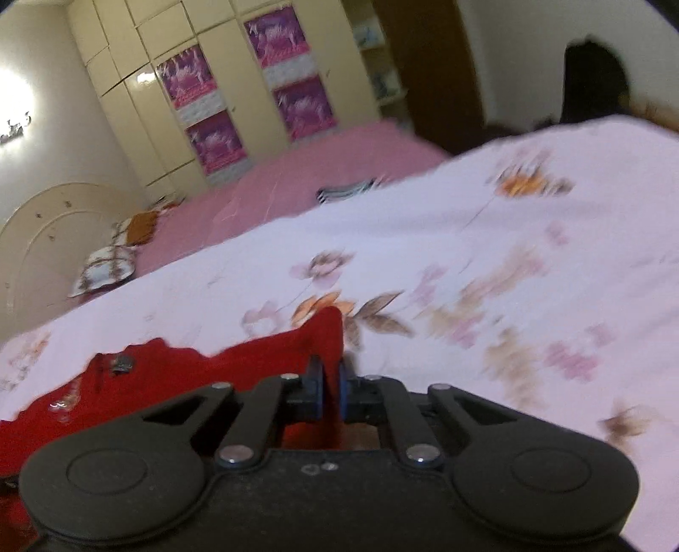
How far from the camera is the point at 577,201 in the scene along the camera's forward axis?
0.224 meters

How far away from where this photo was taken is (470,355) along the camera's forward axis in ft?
0.559

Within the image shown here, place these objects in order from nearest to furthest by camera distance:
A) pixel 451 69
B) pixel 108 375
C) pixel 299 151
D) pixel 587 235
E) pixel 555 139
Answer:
pixel 587 235 → pixel 108 375 → pixel 555 139 → pixel 299 151 → pixel 451 69

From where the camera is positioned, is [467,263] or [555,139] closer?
[467,263]

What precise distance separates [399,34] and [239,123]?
1.628 m

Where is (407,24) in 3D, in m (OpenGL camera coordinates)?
(0.652, 2.358, -2.008)

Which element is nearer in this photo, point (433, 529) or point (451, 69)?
point (433, 529)

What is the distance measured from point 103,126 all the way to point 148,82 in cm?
51.3

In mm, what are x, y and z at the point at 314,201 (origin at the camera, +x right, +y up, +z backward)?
(-61, 287, -996)

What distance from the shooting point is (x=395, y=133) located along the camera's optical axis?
1408 mm

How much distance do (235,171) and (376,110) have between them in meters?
1.215

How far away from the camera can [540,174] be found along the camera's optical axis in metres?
0.270

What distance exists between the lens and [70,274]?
1323 mm

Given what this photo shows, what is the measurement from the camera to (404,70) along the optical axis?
90.39 inches

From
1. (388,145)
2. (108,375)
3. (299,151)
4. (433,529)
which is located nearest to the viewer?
(433,529)

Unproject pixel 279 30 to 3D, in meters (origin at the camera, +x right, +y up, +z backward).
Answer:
(-0.386, 1.863, -1.680)

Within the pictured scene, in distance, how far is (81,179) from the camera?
154.8 centimetres

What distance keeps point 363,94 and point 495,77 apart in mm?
1423

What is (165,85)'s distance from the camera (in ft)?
5.878

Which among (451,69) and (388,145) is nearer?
(388,145)

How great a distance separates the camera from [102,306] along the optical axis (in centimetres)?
42.4

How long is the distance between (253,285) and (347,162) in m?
1.061

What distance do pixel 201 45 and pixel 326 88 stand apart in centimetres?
102.9
